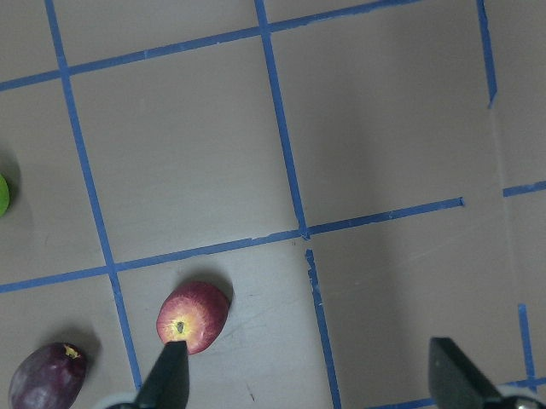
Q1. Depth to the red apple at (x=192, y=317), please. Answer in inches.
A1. 16.5

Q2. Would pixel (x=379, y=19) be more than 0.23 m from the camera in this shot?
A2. Yes.

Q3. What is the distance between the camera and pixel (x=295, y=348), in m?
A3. 0.486

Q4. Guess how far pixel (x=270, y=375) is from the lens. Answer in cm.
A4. 49.1

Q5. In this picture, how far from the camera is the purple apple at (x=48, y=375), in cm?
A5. 43.7

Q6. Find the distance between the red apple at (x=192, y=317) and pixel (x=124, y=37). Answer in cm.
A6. 32.4

